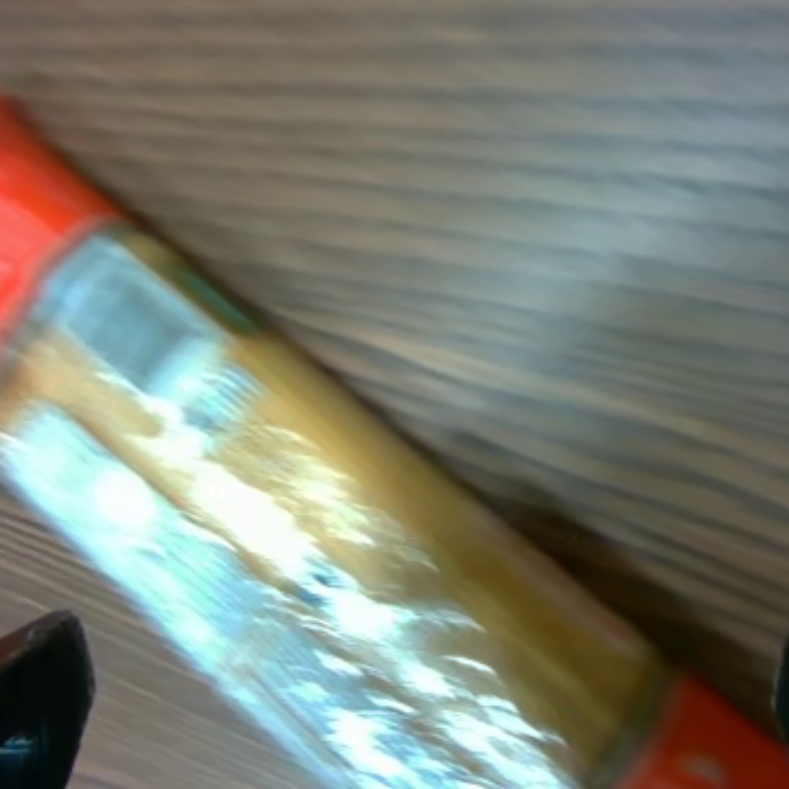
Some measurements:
how much to nudge the hand left or right for the packet located at (380, 623)
Report lengths in meters.
Answer: 0.012 left
Looking down the gripper's axis, how far ahead of the tips is the packet located at (380, 623) (meters)? Digits only.
Answer: 0.055
